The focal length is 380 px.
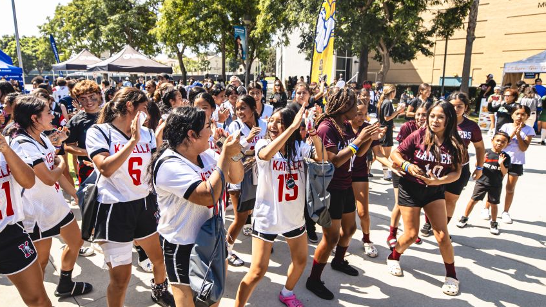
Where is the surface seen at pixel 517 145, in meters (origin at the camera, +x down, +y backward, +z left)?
(-0.11, -5.80, -3.48)

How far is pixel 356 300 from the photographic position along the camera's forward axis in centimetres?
390

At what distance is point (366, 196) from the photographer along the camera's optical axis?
4.74 m

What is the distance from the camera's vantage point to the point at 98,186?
122 inches

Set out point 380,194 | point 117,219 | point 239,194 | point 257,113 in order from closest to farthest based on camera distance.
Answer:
point 117,219
point 239,194
point 257,113
point 380,194

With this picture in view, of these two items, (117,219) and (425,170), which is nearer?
(117,219)

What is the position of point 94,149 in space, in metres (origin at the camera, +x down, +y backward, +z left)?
(-0.03, -3.05, 1.49)

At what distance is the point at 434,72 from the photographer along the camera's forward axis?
37.4 meters

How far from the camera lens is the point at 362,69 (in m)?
23.2

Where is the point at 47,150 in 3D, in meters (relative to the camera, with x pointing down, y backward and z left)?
(-0.02, -3.05, 1.90)

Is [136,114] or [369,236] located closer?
[136,114]

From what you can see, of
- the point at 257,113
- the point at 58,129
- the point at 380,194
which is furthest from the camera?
the point at 380,194

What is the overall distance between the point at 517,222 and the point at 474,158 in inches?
186

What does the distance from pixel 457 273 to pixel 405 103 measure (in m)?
10.2

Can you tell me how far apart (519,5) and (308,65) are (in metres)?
16.9

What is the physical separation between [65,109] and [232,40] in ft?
67.0

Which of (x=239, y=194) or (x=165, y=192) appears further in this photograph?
(x=239, y=194)

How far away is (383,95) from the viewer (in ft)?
25.6

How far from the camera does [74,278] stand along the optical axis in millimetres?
4034

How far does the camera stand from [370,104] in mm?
11894

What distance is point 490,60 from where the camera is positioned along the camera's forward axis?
1330 inches

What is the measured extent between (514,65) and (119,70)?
63.8 feet

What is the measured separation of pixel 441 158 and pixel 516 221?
3.18m
